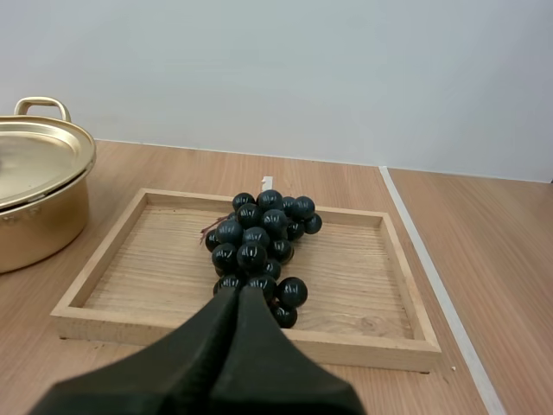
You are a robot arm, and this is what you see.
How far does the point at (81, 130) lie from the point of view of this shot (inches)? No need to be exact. I'd say 13 inches.
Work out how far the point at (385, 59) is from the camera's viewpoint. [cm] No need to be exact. About 40 centimeters from the camera.
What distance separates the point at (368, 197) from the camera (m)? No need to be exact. Maybe 0.42 meters.
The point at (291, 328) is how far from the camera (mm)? Somewhere near 245 millimeters.
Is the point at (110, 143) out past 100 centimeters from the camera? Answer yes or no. no
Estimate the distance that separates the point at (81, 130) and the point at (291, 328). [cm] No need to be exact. Somewhere around 27 centimeters.
